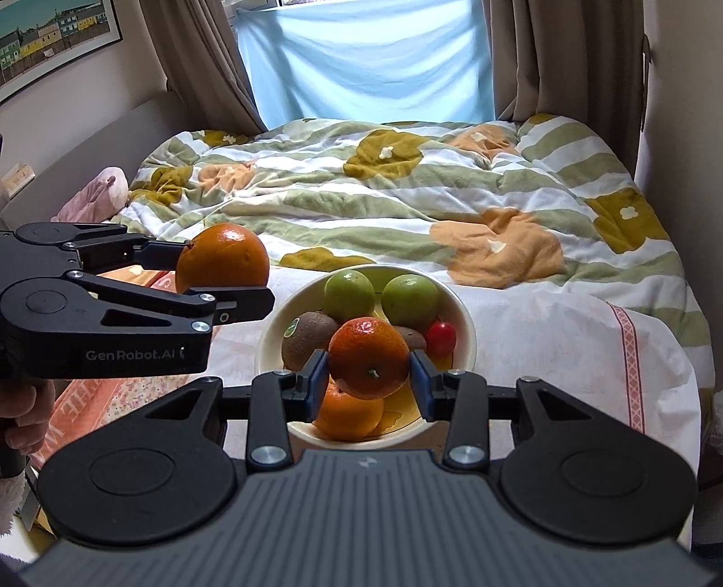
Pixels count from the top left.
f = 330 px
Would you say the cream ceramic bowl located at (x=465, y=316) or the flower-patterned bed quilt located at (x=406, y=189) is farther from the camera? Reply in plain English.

The flower-patterned bed quilt is further.

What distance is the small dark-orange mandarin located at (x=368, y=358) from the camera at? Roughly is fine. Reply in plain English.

Roughly 5 inches from the viewpoint.

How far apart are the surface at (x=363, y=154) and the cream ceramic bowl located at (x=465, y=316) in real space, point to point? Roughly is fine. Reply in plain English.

That's roughly 32 inches.

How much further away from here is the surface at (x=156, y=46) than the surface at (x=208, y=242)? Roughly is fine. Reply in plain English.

Looks like 40 inches.

